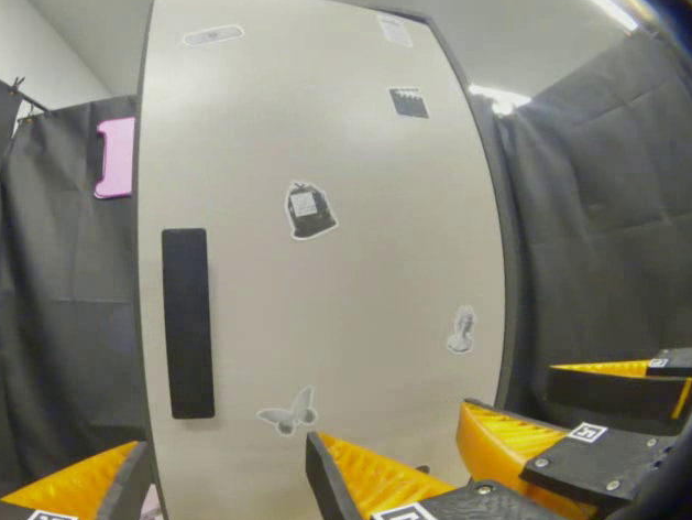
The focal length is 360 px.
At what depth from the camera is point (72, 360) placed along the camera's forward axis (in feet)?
1.379

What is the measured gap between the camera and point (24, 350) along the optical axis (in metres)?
0.389

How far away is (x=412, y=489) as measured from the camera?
9.0 cm

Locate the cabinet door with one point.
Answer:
(318,275)

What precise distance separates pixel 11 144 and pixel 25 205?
0.178 metres

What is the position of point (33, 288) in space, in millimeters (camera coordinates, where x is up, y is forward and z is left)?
(-58, 412, 509)

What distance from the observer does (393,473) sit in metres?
0.101

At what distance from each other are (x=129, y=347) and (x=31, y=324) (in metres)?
0.193

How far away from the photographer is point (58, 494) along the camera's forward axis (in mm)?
57

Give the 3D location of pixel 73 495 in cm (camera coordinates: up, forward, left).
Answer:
(-8.5, 5.9, 7.2)

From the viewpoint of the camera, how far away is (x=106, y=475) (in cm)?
7.7

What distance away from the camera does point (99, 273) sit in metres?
0.457

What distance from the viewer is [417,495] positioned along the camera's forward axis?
86 millimetres

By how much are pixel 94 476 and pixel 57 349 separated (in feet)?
1.703

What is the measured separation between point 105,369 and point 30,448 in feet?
0.924
